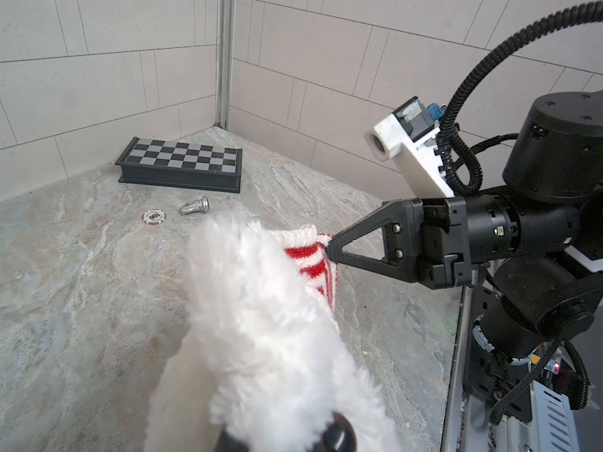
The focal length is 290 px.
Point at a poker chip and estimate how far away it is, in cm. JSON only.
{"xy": [155, 216], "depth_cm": 52.8}
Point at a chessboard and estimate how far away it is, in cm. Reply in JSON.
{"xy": [164, 163], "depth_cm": 59.9}
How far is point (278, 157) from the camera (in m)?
0.768
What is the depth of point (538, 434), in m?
0.331
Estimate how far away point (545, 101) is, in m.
0.219
